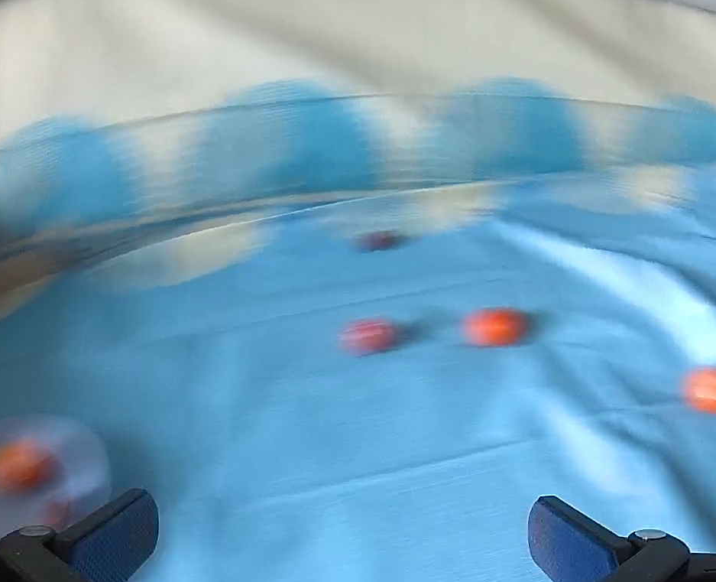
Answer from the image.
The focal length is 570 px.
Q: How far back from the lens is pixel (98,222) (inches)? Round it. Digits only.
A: 26
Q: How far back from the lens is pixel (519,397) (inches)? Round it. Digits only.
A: 17
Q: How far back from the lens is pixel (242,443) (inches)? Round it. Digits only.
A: 16
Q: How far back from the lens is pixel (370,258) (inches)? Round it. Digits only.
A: 25
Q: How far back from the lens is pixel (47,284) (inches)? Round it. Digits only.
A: 26
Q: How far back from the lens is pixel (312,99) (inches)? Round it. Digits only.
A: 27
